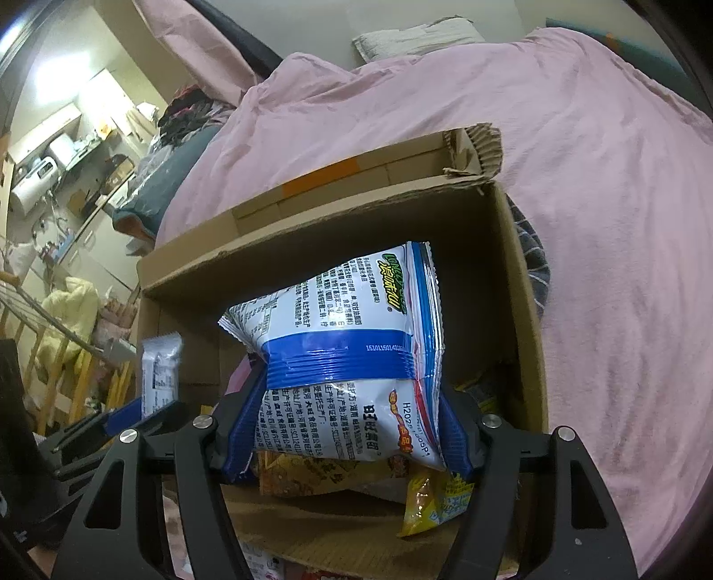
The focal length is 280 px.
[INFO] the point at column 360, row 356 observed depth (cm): 9.0
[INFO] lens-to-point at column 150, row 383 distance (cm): 14.6
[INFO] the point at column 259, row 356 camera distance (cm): 10.4
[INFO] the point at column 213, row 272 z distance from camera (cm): 17.6
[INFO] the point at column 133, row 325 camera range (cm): 172.3
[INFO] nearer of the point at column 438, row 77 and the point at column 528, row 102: point at column 528, row 102
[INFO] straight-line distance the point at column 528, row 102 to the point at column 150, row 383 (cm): 66.0
